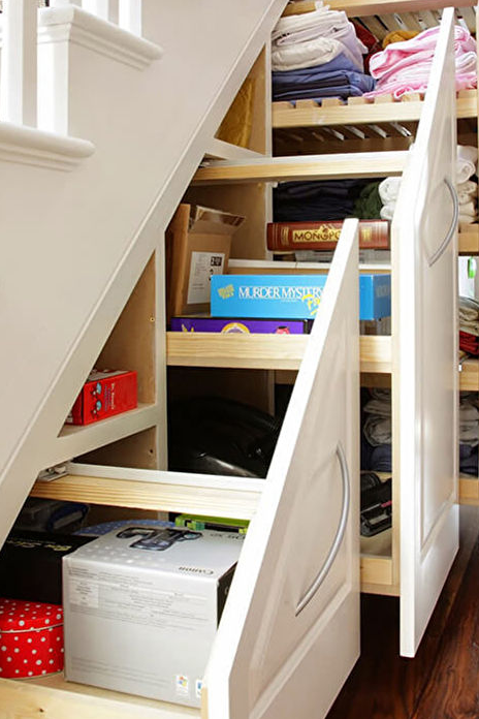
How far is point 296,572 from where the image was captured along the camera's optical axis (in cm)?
101

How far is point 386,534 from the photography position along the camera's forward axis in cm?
149

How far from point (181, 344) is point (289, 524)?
1.82ft

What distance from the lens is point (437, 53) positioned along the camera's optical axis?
57.2 inches

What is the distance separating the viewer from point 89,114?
1167mm

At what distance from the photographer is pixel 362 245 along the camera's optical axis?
1.50 meters

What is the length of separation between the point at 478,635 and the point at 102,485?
0.81 m

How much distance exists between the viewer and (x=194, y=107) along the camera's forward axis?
1.49 m

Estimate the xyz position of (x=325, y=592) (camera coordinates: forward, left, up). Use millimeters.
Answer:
(1157, -116, -307)

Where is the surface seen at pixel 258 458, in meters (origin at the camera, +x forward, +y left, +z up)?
(1.59, -0.04, -0.18)

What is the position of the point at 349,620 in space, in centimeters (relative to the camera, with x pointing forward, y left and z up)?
(127, -16, -38)

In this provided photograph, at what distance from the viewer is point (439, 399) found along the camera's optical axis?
4.76 feet

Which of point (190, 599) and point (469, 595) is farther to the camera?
point (469, 595)

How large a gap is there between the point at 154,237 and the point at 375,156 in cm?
44

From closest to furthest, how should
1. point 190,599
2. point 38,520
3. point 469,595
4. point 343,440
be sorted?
point 190,599 → point 343,440 → point 38,520 → point 469,595

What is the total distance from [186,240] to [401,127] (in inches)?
34.7

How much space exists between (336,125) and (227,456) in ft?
2.67

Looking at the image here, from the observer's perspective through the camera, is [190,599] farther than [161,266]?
No

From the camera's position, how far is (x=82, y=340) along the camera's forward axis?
1195 millimetres

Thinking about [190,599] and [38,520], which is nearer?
[190,599]

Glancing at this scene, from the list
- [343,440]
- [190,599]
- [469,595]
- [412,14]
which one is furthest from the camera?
[412,14]

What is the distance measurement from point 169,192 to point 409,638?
2.60 feet

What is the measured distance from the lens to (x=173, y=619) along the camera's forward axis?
3.35 ft
